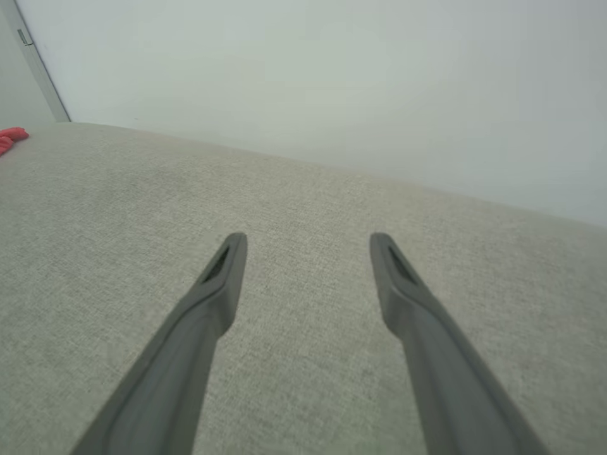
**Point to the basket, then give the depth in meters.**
I can't find the basket in this picture.

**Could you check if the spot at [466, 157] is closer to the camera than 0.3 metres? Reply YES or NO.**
NO

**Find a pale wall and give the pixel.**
[343, 83]

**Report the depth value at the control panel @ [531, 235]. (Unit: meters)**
I don't see the control panel anywhere in the frame.

